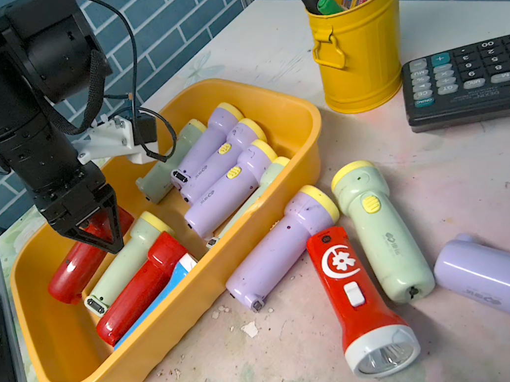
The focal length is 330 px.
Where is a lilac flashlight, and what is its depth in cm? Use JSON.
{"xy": [310, 217], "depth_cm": 30.6}
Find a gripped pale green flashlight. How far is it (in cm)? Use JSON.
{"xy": [359, 186], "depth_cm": 29.6}
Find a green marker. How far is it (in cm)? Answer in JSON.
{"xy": [330, 7], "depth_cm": 32.9}
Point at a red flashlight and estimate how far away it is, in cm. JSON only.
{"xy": [165, 254], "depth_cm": 34.6}
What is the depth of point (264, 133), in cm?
42.8
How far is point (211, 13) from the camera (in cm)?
74.6
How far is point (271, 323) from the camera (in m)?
0.31
